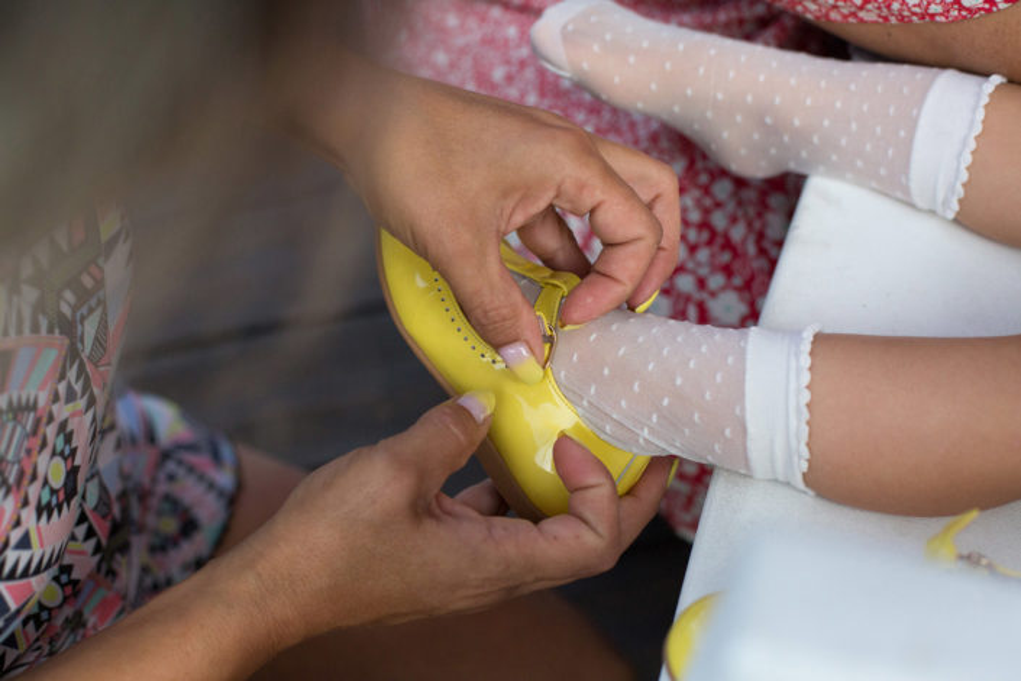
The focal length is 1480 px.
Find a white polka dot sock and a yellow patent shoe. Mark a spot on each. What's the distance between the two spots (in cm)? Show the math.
White polka dot sock: pixel (692, 391), depth ≈ 57.5 cm
Yellow patent shoe: pixel (488, 371), depth ≈ 63.8 cm
Gap in the image plane ≈ 8.0 cm
Depth gap = 63.8 - 57.5 = 6.3 cm
Distance = √(gap in the image plane² + depth gap²) = √(8.0² + 6.3²) = 10.2 cm
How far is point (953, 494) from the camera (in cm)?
53.0
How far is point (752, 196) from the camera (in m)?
0.73
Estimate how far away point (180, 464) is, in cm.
70.5
